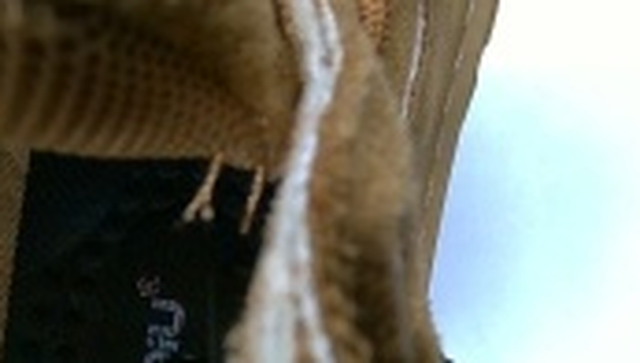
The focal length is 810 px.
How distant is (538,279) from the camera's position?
0.345 metres

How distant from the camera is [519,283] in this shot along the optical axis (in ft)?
1.134

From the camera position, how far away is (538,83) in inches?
14.26

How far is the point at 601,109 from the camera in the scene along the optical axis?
1.173 ft

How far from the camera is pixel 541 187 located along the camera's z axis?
0.353 m

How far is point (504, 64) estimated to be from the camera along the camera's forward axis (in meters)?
0.365

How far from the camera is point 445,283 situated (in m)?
0.348
